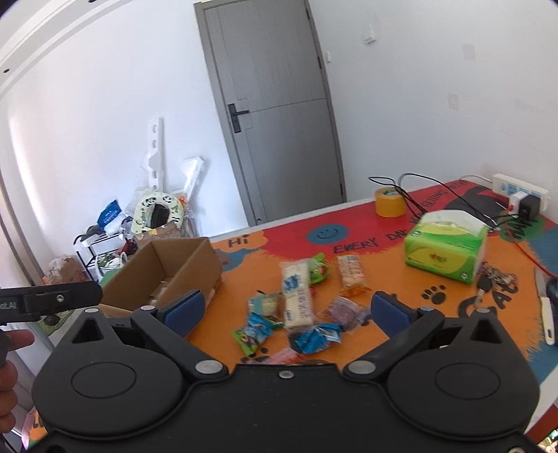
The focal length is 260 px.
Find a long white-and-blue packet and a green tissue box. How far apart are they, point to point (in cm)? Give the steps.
Long white-and-blue packet: pixel (296, 296), depth ≈ 37.1 cm
Green tissue box: pixel (445, 251), depth ≈ 35.2 cm
Offset in the image plane ≈ 24.0 cm
Depth offset = 37.1 - 35.2 = 1.9 cm
Total distance = √(offset in the image plane² + depth offset²) = √(24.0² + 1.9²) = 24.1 cm
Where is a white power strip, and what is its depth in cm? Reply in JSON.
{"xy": [503, 184], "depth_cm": 51.9}
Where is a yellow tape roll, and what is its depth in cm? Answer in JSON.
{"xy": [390, 202], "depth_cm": 58.3}
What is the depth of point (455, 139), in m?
0.740
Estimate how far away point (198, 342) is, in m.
0.369
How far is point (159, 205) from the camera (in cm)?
172.8
